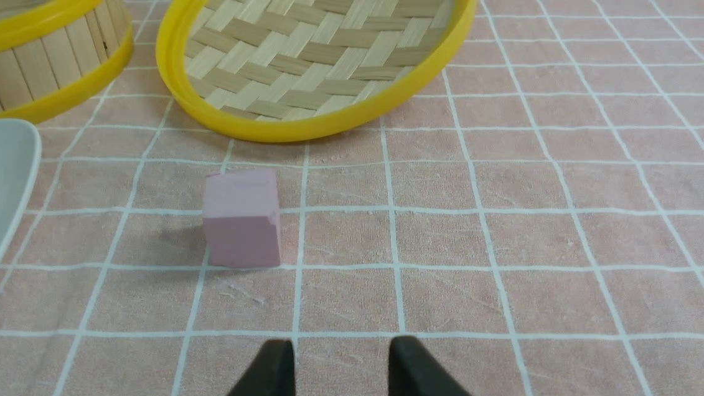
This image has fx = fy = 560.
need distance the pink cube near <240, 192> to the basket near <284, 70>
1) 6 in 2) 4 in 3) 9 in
1)
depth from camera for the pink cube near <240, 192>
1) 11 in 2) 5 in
1)
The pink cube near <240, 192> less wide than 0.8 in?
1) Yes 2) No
2)
